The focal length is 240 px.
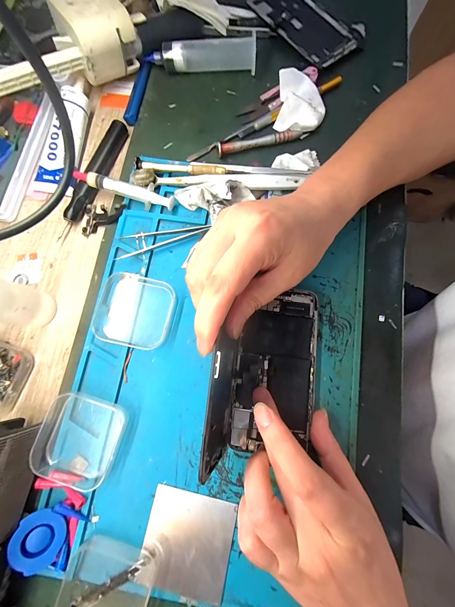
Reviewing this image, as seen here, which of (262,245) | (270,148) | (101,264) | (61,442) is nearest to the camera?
(262,245)

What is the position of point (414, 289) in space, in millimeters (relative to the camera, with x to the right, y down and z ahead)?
(392, -30, 507)

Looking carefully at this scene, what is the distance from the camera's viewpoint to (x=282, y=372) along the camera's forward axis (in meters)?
0.212

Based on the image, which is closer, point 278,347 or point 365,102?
point 278,347

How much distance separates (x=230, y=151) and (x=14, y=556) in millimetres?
388

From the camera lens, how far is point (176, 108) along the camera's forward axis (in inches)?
11.11

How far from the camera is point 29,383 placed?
0.745 feet

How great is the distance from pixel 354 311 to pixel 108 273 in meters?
0.238

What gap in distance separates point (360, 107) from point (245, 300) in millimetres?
287

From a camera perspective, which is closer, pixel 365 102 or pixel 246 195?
pixel 246 195

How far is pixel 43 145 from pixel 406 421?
500mm

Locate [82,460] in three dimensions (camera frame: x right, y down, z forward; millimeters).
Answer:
(-121, 131, 202)

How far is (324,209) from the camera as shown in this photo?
6.75 inches

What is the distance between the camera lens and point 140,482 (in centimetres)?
20.3

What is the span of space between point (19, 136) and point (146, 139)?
14.8 centimetres

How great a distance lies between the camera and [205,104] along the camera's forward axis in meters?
0.282

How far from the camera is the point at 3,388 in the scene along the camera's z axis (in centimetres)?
21.5

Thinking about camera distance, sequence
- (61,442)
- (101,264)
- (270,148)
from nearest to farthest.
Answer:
(61,442), (101,264), (270,148)

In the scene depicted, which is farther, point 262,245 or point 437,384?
point 437,384

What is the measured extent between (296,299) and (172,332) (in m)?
0.119

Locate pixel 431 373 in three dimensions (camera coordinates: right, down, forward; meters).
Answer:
(0.219, 0.075, 0.261)

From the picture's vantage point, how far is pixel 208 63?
0.283m

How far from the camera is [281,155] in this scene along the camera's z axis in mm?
254
